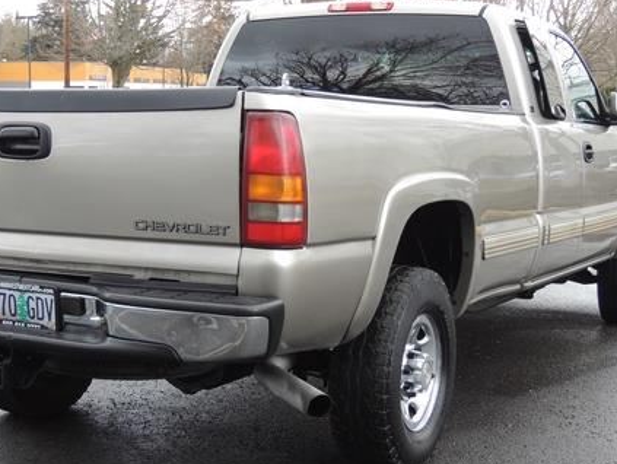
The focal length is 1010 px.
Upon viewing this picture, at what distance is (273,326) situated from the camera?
10.8 ft

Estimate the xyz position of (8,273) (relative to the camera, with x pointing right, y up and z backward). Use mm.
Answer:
(-1119, -155, -3719)

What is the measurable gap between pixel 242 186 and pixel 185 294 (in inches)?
16.1

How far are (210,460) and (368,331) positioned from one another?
996 millimetres

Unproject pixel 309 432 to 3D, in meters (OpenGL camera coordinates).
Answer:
(0.01, -0.94, -4.78)

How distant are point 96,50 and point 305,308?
115 ft

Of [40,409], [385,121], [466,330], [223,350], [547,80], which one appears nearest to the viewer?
[223,350]

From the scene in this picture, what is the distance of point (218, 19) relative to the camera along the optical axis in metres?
20.3

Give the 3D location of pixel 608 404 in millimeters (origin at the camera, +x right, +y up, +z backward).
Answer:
(1537, -886, -5304)

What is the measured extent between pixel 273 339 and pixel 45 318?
2.70 feet

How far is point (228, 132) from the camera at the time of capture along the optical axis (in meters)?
3.35

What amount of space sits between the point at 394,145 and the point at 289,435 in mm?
1588

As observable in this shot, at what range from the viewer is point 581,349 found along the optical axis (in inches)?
257

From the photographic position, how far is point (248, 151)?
3340 millimetres

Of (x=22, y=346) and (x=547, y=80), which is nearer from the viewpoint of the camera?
(x=22, y=346)

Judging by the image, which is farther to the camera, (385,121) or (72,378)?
(72,378)

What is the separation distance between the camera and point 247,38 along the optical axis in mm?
5768

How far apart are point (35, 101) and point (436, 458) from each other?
2272 millimetres

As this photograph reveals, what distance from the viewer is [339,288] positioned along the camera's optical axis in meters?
3.57

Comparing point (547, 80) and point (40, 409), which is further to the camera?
point (547, 80)

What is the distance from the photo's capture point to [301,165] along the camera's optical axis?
338 centimetres

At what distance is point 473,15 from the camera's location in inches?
212

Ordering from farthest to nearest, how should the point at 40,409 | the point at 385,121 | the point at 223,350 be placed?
the point at 40,409 → the point at 385,121 → the point at 223,350
